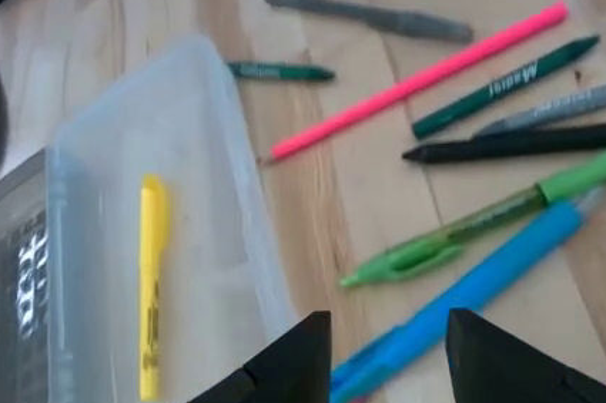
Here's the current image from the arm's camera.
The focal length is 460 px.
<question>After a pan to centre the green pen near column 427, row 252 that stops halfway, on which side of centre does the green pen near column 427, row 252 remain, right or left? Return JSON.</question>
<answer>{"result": "right"}</answer>
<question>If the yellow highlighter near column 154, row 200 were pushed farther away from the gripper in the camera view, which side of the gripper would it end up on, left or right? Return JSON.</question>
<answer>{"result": "left"}</answer>
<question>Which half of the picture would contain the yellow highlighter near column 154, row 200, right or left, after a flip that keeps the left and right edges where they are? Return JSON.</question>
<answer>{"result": "left"}</answer>
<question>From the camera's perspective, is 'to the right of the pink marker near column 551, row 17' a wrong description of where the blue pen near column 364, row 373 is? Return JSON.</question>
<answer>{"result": "yes"}</answer>
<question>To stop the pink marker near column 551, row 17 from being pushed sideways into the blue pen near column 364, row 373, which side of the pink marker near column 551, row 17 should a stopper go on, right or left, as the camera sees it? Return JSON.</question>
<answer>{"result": "left"}</answer>
